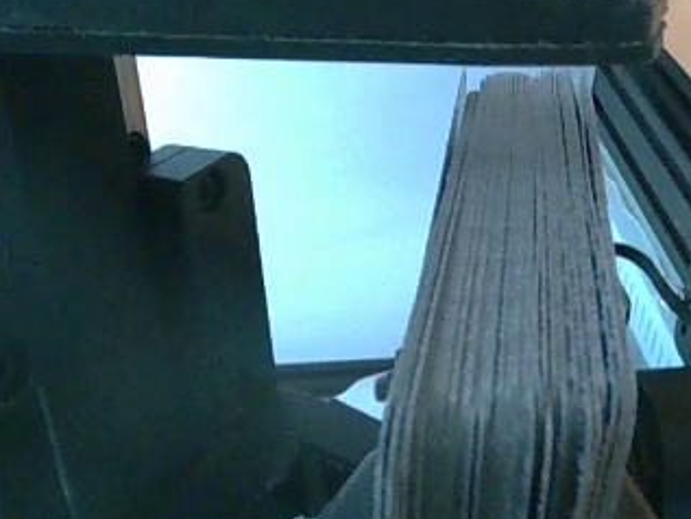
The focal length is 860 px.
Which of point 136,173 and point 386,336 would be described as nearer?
point 136,173

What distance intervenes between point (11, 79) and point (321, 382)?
0.569 meters

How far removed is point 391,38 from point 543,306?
31 millimetres

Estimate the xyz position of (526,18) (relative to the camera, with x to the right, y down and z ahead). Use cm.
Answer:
(1.7, -2.3, 7.7)

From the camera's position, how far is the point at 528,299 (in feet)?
0.206

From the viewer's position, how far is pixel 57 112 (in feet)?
0.391

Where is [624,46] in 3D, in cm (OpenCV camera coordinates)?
(2.7, -2.0, 7.8)

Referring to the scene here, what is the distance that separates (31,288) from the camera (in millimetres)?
119

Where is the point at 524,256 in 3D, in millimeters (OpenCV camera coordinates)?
(15, 0, 68)

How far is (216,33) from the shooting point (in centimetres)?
8.1

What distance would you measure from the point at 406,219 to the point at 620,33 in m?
0.544

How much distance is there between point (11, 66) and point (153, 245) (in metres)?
0.038

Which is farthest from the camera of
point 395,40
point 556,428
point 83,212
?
point 83,212

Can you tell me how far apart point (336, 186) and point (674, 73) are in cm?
25.2

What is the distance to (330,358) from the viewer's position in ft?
2.299

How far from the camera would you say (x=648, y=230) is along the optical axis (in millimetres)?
466

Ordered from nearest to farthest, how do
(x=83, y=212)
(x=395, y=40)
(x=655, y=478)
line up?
(x=395, y=40) < (x=83, y=212) < (x=655, y=478)

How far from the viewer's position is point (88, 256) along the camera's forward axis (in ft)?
0.422

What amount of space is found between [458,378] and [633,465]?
27.4 cm

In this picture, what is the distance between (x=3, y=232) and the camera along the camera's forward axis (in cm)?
11.2

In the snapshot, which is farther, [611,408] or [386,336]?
[386,336]

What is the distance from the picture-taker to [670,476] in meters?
0.295

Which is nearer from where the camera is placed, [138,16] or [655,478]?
[138,16]
